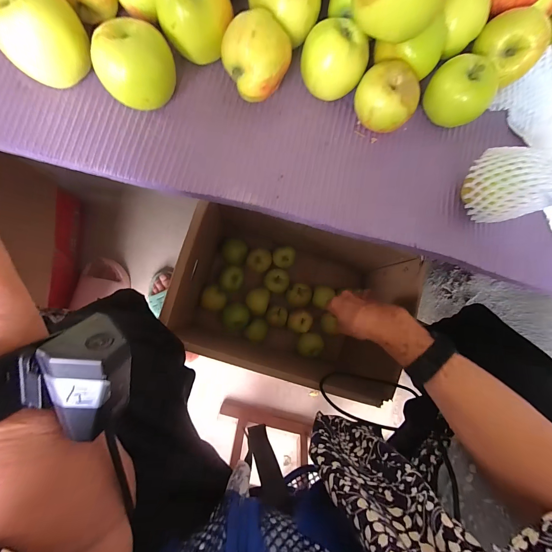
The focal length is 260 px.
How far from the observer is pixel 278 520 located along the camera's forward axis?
22.7 centimetres

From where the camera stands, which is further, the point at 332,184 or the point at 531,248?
the point at 531,248

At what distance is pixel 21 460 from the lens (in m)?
0.139

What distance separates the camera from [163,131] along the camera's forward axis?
269 millimetres

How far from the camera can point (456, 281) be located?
61.1cm

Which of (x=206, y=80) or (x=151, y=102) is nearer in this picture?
(x=151, y=102)

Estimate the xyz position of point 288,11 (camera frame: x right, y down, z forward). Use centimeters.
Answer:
(1.2, -24.5, 24.6)

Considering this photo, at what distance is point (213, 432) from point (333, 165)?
2.311ft

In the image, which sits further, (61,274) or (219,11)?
(61,274)

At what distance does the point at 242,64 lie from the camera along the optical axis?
23.9 centimetres

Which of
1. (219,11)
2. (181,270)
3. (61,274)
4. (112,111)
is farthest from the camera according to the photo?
(61,274)

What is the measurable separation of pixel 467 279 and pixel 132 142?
0.658 metres

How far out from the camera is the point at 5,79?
0.799 feet

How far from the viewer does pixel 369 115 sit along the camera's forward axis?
26.4cm

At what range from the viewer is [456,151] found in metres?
0.302

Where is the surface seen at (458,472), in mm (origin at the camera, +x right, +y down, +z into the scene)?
(197, 212, 285)

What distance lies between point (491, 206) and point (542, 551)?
268mm

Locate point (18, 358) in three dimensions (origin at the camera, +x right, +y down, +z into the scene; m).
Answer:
(-0.123, 0.039, 0.127)

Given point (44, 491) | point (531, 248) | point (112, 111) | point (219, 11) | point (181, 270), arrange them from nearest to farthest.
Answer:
point (44, 491) → point (219, 11) → point (112, 111) → point (531, 248) → point (181, 270)

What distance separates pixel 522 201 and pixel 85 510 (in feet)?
1.350

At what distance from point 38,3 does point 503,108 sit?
457 mm

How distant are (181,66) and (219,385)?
67.7 cm

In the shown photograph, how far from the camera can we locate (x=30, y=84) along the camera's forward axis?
25.2 cm
